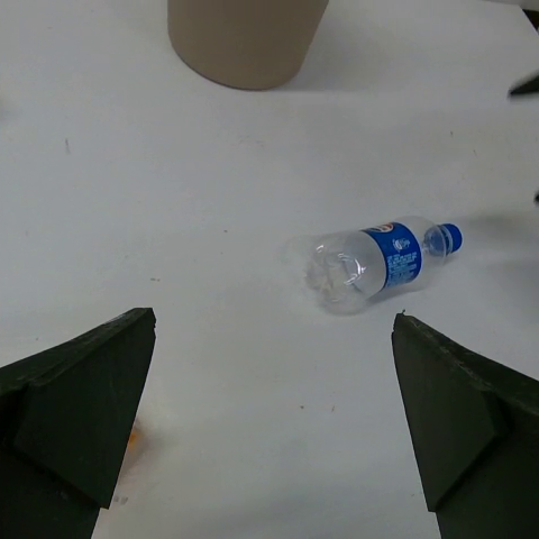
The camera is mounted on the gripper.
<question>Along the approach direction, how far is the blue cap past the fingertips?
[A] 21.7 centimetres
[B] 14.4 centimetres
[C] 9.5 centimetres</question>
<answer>A</answer>
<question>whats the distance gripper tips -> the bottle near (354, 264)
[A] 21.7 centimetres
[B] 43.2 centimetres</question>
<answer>A</answer>
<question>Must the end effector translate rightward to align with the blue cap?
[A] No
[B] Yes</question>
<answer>B</answer>
